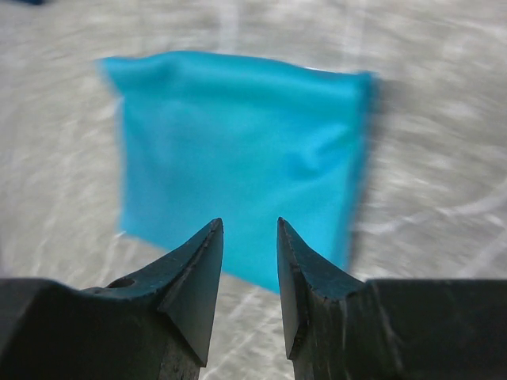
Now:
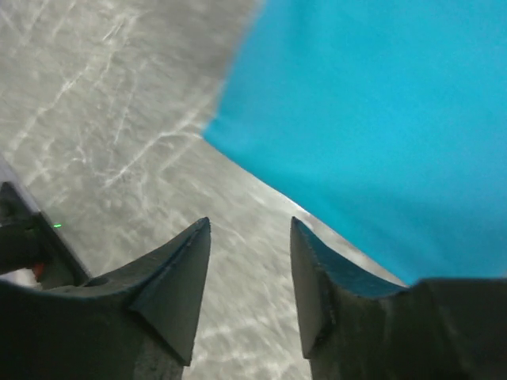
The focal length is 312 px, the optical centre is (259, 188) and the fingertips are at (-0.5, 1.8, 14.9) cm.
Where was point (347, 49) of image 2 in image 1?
[181, 152]
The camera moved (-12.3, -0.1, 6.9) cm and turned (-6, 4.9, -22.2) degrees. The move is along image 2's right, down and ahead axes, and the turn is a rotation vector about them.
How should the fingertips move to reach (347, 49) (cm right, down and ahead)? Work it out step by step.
Match in image 1: (181, 152)
Lens distortion: small
With the camera's turn undone = (181, 152) rotated by (6, -4.9, 22.2) degrees = (177, 84)
Disparity in x = 177 − 347 = -170 px
Pixels from centre = 177 − 259 = -82 px
Depth = (focal length × move right − pixels from centre × move ahead) ÷ disparity = (312 × (-12.3) − (-82) × 6.9) ÷ (-170) = (-3837.6 − (-565.8)) ÷ (-170) = -3271.8 ÷ (-170) = 19.2 cm
Right of the camera = (x − centre x) × depth ÷ focal length = (347 − 259) × 19.2 ÷ 312 = 5.4 cm
Down from the camera = (y − centre y) × depth ÷ focal length = (49 − 188) × 19.2 ÷ 312 = -8.6 cm
Offset = (right, down, depth) − fingertips = (5.4, -8.6, 19.2) − (-0.5, 1.8, 14.9) = (5.9, -10.4, 4.3) cm
Is that point where the fingertips would close? no
